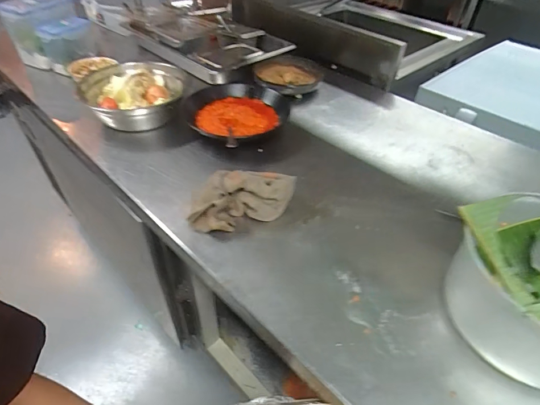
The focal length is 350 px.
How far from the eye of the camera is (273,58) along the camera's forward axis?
3.355 feet

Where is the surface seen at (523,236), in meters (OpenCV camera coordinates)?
(0.384, 0.051, 0.528)

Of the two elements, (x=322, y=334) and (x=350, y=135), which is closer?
(x=322, y=334)

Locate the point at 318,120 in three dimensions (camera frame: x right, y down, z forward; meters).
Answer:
(0.121, -0.202, 0.863)

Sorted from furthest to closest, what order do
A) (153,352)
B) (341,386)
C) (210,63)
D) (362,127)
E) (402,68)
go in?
(153,352) → (402,68) → (210,63) → (362,127) → (341,386)

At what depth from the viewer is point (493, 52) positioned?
1.307 meters

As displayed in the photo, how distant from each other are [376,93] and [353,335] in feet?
2.821

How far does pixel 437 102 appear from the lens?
963 millimetres

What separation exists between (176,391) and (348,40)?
131.2 cm

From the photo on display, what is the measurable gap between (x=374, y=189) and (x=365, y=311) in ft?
0.895

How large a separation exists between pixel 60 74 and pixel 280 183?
84.3 cm

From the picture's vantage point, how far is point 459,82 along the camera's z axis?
1142 mm

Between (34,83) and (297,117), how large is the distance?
846mm

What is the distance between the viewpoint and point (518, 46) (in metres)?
1.366

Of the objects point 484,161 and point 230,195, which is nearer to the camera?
point 230,195

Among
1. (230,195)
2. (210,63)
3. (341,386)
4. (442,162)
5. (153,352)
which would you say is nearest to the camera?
(341,386)

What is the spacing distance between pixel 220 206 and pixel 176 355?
3.027 feet

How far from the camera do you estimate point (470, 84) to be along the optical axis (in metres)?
1.187

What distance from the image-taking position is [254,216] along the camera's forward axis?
1.999 feet

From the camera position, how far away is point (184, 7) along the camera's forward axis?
1238 mm

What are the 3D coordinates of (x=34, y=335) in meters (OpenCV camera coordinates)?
(-0.236, 0.133, 0.349)

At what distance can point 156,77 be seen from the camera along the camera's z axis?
918 mm

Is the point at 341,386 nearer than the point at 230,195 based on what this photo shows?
Yes
